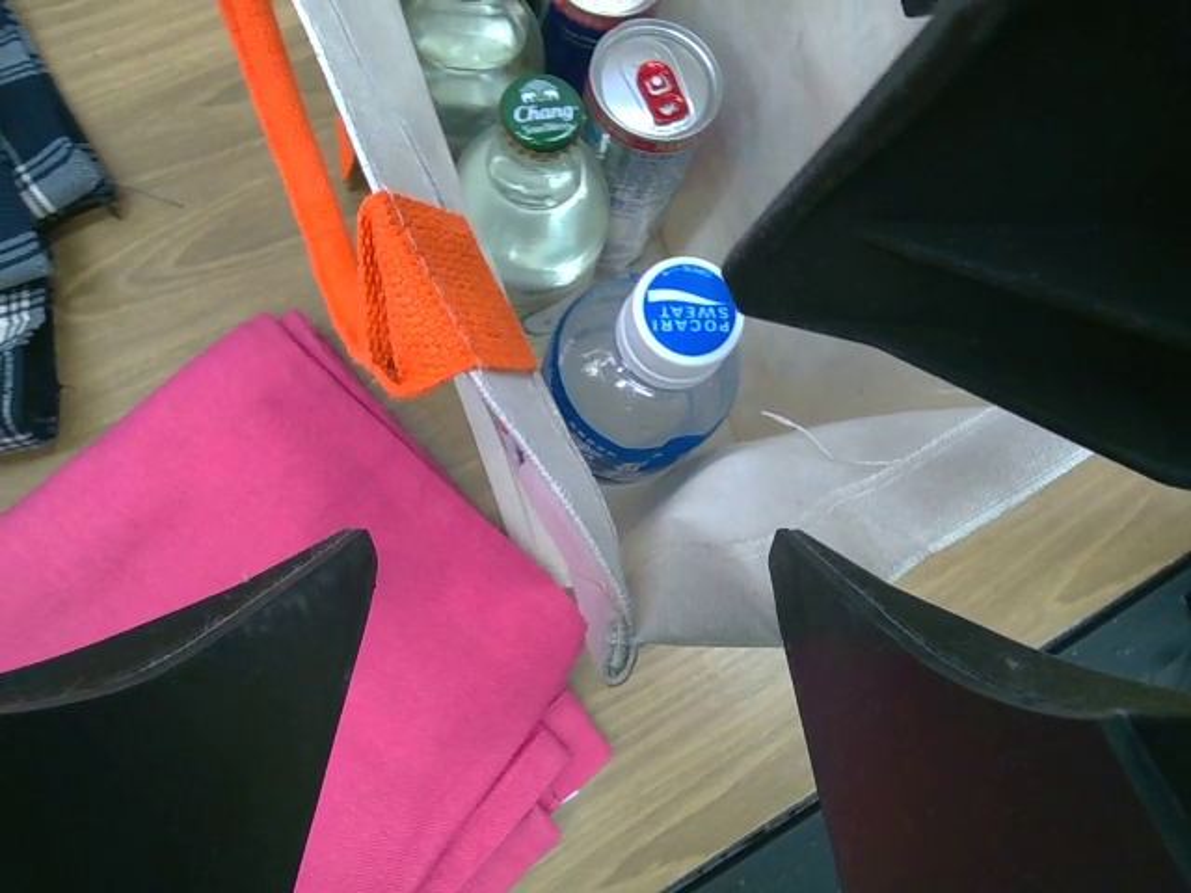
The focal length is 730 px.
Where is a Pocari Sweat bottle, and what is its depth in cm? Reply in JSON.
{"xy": [639, 367], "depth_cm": 19.3}
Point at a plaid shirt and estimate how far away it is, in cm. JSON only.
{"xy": [51, 172], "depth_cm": 33.6}
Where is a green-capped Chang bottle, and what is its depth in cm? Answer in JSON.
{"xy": [535, 194], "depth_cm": 25.1}
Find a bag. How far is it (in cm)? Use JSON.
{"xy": [899, 464], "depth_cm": 16.8}
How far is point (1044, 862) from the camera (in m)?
0.063
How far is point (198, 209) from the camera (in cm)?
37.3
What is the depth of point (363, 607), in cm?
14.4
